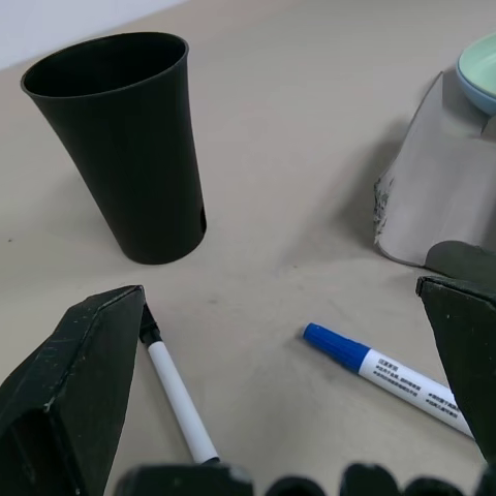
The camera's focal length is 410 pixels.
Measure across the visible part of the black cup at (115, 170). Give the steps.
Actual span ≈ 11.0 cm
Edge pixels: (102, 38), (123, 251)
Span in pixels = √((123 − 102)² + (251 − 38)²) = 214 px
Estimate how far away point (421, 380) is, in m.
0.153
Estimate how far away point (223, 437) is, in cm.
15.7
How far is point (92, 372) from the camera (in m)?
0.070
